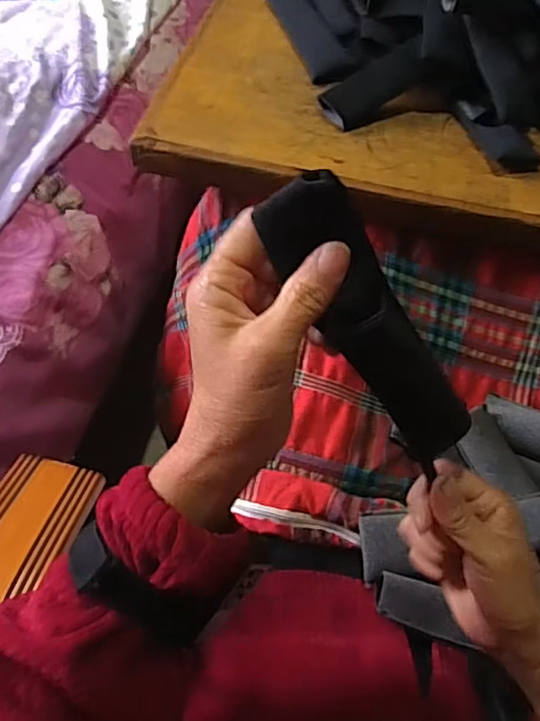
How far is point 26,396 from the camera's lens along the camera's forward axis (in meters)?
0.619

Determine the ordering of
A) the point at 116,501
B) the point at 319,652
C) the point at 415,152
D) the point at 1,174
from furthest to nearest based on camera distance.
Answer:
the point at 1,174 > the point at 415,152 > the point at 319,652 > the point at 116,501

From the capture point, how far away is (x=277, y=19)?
653 mm

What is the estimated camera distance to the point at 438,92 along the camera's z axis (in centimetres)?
58.4

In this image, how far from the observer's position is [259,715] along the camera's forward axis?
356 millimetres

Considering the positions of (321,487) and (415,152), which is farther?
(415,152)

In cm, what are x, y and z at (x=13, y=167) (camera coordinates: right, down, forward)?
(-30.5, -22.9, 68.2)

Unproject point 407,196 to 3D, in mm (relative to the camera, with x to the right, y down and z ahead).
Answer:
(123, -148, 515)

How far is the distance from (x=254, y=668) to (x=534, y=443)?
1.038ft

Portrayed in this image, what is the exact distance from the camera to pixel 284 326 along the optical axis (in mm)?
253

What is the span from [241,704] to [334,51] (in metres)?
0.597

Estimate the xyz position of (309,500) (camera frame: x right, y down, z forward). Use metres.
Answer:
(0.034, 0.118, 0.483)

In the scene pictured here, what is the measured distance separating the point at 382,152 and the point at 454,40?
0.442 feet

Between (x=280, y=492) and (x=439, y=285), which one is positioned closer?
(x=280, y=492)

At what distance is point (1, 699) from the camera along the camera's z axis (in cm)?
25.8

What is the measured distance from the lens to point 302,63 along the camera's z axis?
60.6cm

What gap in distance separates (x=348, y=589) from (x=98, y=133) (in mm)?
642

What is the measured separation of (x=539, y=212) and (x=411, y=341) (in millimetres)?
297

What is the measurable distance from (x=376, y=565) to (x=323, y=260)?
29.2 cm

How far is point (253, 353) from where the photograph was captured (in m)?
0.251

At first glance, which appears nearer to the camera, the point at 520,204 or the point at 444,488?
the point at 444,488

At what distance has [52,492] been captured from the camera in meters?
0.432

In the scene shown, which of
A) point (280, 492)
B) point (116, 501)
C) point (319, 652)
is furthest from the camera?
point (280, 492)
